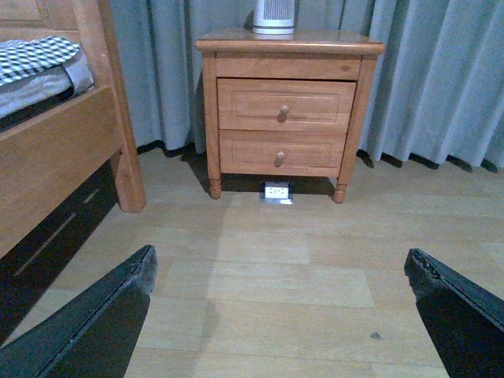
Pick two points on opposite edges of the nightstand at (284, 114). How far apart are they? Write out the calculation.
Actual size ~ 43.6 cm
Edge pixels: (205, 112), (363, 117)
Size in the image = sqrt((363 - 205)**2 + (117 - 112)**2) = 158 px
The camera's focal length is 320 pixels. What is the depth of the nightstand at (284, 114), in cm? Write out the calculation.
Distance from the camera = focal length * actual size / size in the image = 320 * 43.6 / 158 = 88.3 cm
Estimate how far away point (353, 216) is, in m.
1.00
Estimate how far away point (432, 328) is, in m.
0.09
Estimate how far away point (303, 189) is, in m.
1.13
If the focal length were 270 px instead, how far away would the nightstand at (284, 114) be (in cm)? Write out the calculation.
Distance from the camera = focal length * actual size / size in the image = 270 * 43.6 / 158 = 74.5 cm
